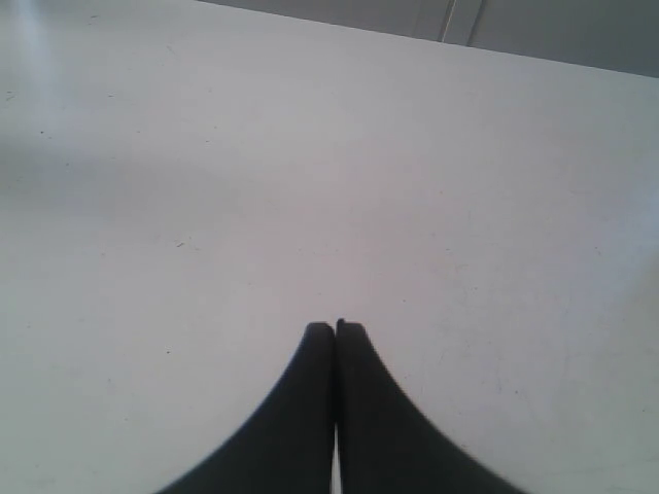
### farther from camera: point (x=386, y=253) or point (x=637, y=218)? Reply in plain English.
Point (x=637, y=218) is the farther one.

### Please compute the straight-line distance between point (x=637, y=218) and point (x=22, y=407). Roughly is fine. Reply in plain English.
Estimated: 47 cm.

### Camera distance of point (x=596, y=121)? Roughly is fine. Reply in plain English.
59 cm, roughly.

### Which is at a greater distance from the camera, point (x=84, y=68) or point (x=22, y=407)? Reply in plain English.
Point (x=84, y=68).

### Can you tell how far point (x=491, y=280) is from the camera? Roughly is fine. Reply in plain English.
About 35 cm.

### What distance is point (x=521, y=139) from the camera at? Roughly is fine. Reply in plain English.
Roughly 53 cm from the viewpoint.

